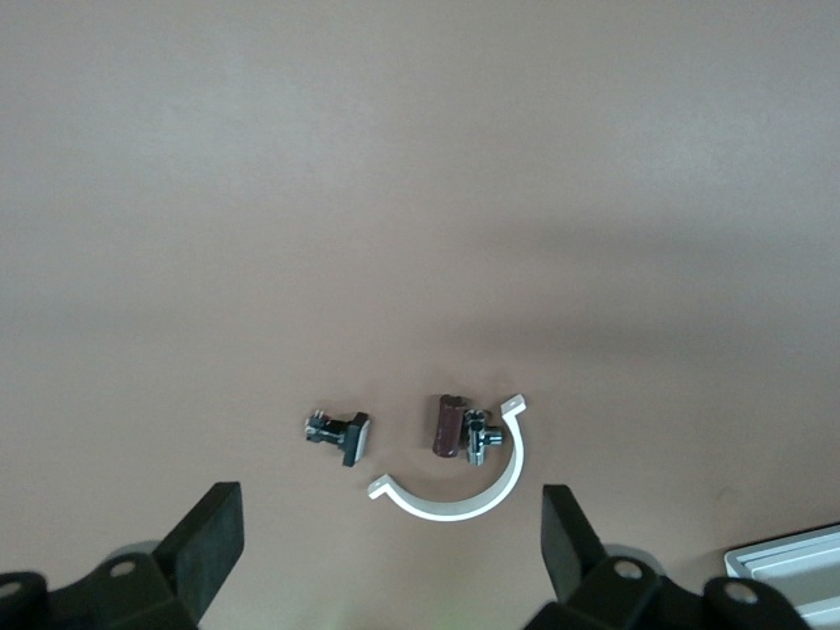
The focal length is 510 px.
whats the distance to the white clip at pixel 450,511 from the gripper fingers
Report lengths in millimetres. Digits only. 432
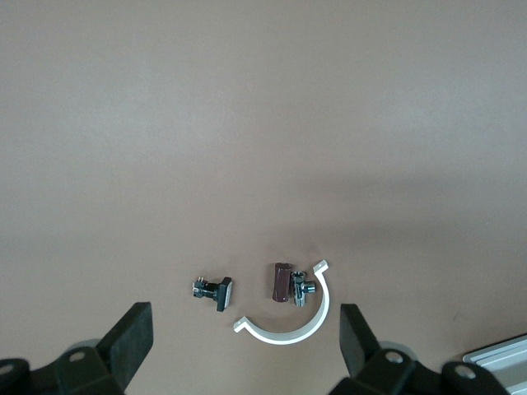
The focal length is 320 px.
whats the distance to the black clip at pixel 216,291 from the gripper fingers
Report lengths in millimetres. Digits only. 392
